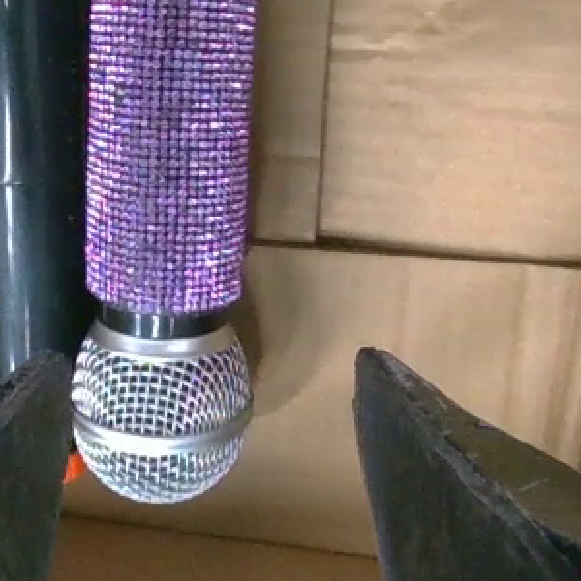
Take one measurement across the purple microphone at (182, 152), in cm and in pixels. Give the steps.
Physical span ≈ 3.9 cm
Edges: (87, 151), (248, 154)
Span in the image = sqrt((248 - 87)^2 + (154 - 151)^2) = 161 px
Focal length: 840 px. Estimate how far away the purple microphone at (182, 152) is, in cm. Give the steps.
Distance = focal length * physical span / span in the image = 840 * 3.9 / 161 = 20.3 cm
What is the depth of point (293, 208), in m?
0.23
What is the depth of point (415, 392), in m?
0.12
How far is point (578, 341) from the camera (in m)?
0.23
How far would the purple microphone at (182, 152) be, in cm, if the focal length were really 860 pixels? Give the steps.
Distance = focal length * physical span / span in the image = 860 * 3.9 / 161 = 20.8 cm
